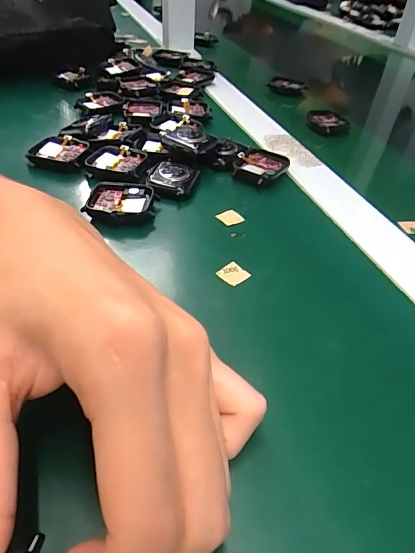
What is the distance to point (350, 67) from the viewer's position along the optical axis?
139.0 centimetres

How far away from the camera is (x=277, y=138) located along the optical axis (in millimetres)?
378

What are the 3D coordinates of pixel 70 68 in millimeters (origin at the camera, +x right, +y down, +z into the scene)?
(-158, -241, 457)

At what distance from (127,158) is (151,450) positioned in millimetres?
264

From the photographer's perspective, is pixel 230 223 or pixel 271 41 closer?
pixel 230 223

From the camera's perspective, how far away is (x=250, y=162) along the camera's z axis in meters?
0.323

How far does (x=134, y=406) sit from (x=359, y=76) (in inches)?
65.48

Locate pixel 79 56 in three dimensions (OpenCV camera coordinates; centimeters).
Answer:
(-14.6, -25.1, 44.9)

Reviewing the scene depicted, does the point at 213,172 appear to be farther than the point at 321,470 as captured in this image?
Yes

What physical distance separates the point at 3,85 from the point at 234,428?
457mm

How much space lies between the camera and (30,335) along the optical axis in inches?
4.70

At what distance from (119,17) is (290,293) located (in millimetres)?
781

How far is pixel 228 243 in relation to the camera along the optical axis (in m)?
0.256

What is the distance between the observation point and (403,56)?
71.5 cm

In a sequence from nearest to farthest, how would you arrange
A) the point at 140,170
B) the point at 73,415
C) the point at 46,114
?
the point at 73,415, the point at 140,170, the point at 46,114

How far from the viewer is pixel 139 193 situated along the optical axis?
0.279 m

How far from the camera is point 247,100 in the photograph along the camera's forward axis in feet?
1.463

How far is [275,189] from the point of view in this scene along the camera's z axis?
1.021ft

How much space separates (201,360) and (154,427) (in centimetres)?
2.9

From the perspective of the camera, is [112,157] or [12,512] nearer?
[12,512]

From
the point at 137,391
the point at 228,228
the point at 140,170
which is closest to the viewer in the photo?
the point at 137,391

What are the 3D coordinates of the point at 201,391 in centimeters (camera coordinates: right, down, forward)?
(-0.2, 3.5, 12.0)

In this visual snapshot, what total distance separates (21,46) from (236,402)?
45.9 centimetres
